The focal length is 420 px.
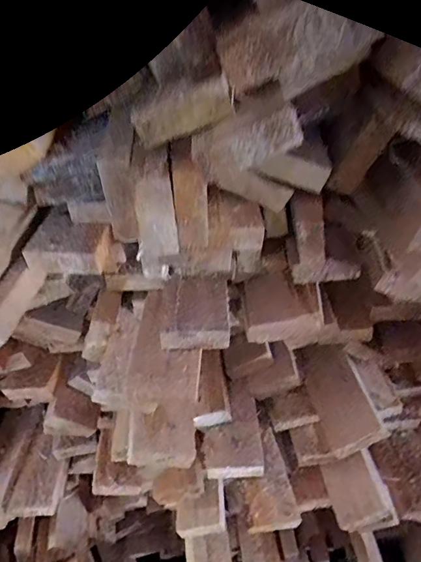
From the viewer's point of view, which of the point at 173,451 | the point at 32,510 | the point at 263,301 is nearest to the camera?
the point at 173,451

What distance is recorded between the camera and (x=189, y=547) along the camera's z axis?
1.628ft

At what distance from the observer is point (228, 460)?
381mm

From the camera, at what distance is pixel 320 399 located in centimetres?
42.8

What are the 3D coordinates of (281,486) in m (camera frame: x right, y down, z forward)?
(0.067, 0.193, 0.396)

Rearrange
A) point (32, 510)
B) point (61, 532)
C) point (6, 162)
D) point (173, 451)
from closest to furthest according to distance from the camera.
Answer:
point (6, 162) → point (173, 451) → point (32, 510) → point (61, 532)

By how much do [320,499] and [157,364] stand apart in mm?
259

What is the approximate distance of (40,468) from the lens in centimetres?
52.6

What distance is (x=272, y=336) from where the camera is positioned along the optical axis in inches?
13.10

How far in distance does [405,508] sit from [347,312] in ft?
0.69

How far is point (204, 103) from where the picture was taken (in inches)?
8.26

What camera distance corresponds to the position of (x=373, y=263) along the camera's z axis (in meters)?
0.35

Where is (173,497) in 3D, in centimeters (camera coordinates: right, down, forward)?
(-3.9, 22.7, 44.3)

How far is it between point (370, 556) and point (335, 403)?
35.7 centimetres

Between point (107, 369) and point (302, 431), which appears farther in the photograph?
point (302, 431)

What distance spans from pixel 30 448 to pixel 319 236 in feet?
1.54

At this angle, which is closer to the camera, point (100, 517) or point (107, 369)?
point (107, 369)

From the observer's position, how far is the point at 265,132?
19.8 cm

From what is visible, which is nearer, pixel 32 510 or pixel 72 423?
pixel 72 423

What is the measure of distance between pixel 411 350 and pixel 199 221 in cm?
30.5

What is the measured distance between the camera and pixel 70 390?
1.482ft

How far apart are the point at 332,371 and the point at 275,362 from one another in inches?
2.37

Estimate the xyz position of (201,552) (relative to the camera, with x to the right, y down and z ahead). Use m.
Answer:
(-0.011, 0.320, 0.496)
